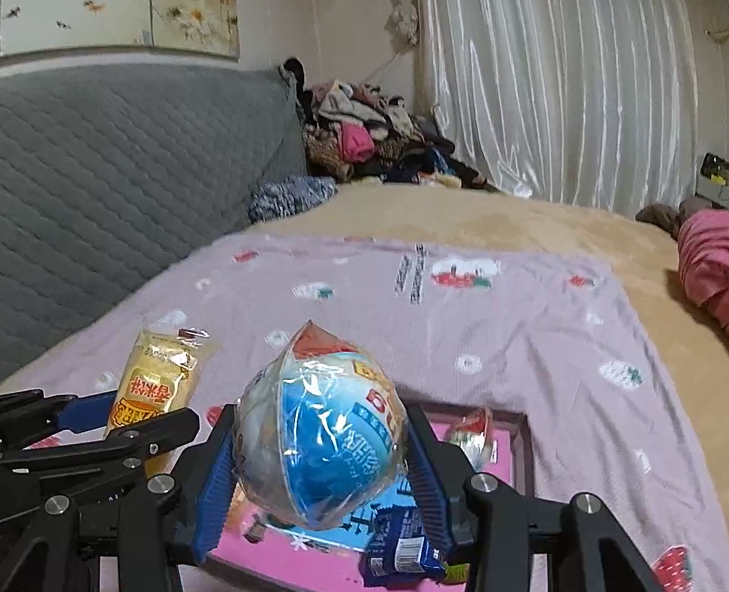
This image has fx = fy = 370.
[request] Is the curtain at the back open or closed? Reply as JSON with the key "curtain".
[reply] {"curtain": "closed"}
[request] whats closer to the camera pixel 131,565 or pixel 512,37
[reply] pixel 131,565
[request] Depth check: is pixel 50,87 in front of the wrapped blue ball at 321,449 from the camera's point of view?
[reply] no
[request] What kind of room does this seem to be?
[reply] A bedroom
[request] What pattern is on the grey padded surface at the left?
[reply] It has a quilted diamond pattern.
